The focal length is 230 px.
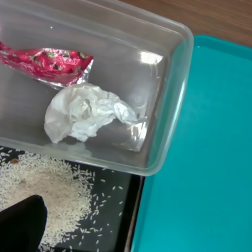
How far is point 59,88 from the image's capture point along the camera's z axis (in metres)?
0.349

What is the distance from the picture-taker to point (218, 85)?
373 mm

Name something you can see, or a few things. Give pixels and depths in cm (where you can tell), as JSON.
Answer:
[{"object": "black tray", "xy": [106, 211], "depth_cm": 37.3}, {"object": "crumpled napkin", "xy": [89, 111], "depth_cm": 33.8}, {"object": "red wrapper", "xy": [38, 61], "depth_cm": 33.2}, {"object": "clear tub", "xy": [167, 105]}]

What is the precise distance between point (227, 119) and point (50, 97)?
28.7cm

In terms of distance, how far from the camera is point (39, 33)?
361 mm

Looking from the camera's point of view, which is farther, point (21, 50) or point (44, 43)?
point (44, 43)

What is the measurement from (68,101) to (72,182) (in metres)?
0.130

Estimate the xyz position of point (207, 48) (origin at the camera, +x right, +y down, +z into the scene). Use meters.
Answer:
(0.136, -0.129, 0.370)

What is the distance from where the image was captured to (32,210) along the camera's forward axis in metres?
0.091

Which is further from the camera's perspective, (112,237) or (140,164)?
(112,237)

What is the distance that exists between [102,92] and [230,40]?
0.235 metres

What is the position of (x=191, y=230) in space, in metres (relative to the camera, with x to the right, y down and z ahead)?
(0.111, 0.176, 0.377)

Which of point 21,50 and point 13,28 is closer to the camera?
point 21,50

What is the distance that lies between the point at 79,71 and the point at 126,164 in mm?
154

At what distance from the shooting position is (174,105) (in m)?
0.272

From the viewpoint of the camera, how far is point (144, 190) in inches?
14.47

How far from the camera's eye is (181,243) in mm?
378

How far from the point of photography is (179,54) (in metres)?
0.297
